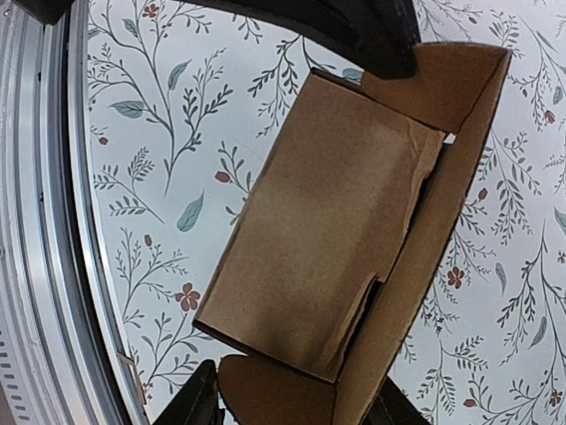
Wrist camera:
Prompt: Can you estimate how far point (447, 317) is from point (221, 378)?
1. 11cm
2. 29cm
3. 18cm
Response: 3

Prompt: So how far away from us is point (183, 93) in this picture?
1. 23cm
2. 13cm
Response: 1

Prompt: Guess how far point (451, 108) is from the lens.
1. 3cm
2. 10cm
3. 6cm
Response: 2

